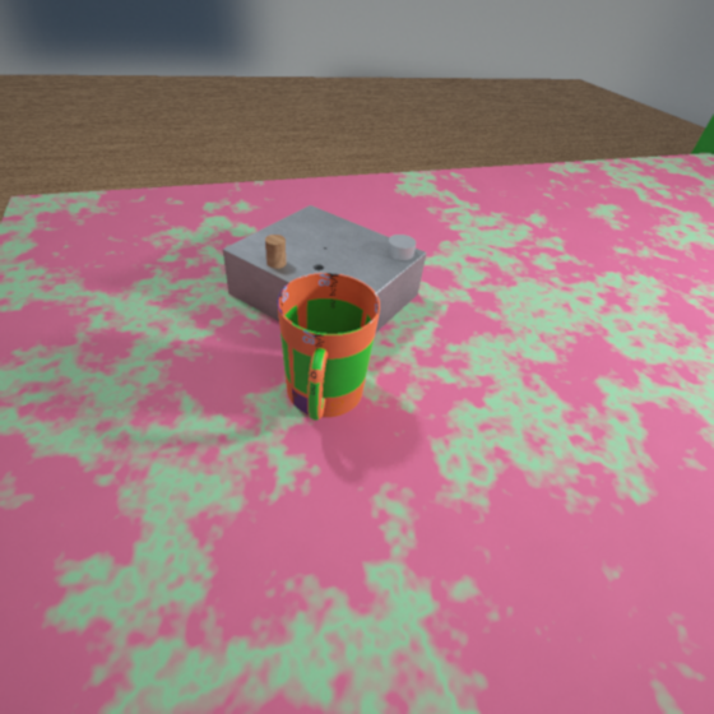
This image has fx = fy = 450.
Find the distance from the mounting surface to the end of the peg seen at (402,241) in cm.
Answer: 1.4 centimeters
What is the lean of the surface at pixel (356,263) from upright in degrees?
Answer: 90 degrees
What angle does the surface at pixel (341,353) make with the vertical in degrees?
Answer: 3 degrees
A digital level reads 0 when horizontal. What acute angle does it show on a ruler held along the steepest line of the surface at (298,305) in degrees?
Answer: 87 degrees
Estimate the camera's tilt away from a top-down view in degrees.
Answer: 47 degrees
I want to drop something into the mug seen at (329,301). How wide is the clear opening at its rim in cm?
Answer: 7.4 centimeters
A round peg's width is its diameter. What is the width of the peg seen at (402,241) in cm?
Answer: 2.8 centimeters
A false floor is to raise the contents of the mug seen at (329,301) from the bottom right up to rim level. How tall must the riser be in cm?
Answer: 9.3 centimeters
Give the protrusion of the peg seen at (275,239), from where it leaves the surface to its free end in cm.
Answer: 2.6 centimeters
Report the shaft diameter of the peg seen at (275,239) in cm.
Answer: 1.9 centimeters
